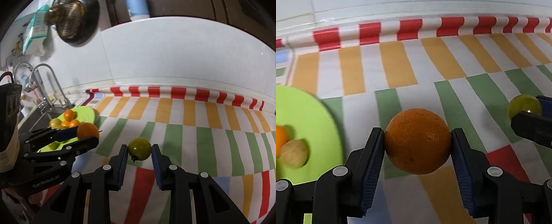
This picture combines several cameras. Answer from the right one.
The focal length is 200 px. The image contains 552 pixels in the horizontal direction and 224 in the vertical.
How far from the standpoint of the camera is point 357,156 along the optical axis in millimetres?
98

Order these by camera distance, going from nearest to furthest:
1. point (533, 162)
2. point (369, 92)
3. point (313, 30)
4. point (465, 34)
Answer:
point (533, 162) < point (369, 92) < point (313, 30) < point (465, 34)

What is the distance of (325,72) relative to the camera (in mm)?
269

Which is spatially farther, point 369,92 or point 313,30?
point 313,30

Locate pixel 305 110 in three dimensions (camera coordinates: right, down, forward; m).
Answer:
(-0.121, 0.002, 0.205)

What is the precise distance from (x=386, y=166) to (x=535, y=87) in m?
0.24

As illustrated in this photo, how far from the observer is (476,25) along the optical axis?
0.34 meters

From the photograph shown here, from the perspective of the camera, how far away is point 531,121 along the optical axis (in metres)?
0.13

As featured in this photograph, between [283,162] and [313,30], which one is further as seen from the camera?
[313,30]

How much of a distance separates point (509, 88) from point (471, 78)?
0.06 metres

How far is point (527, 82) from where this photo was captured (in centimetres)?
27.9

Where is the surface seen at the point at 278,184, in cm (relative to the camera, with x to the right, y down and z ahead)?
(-5.7, 3.3, 6.9)

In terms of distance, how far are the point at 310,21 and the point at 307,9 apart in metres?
0.02

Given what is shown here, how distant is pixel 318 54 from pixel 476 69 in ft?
0.83

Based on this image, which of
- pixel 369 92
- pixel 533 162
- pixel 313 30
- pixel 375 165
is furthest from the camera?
pixel 313 30

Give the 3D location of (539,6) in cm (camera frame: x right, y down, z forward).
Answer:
(30.2, -24.0, 36.8)

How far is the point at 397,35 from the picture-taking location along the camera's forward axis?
12.68 inches

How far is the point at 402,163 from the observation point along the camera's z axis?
115mm

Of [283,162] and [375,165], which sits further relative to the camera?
[283,162]

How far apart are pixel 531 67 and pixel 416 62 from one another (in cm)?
20.1

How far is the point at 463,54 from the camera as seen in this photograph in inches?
12.29

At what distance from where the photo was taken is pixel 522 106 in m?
0.14

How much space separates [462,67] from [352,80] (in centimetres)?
15.9
